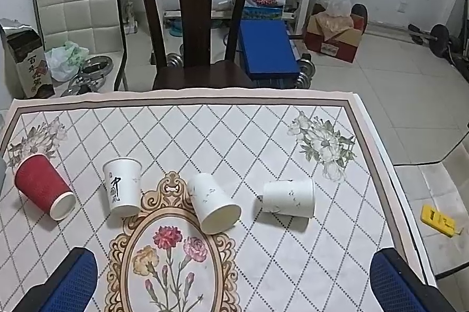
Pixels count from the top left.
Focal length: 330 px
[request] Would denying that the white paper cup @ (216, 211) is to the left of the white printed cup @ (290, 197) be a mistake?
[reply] yes
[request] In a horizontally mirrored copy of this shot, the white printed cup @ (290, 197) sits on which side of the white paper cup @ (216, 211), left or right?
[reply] left
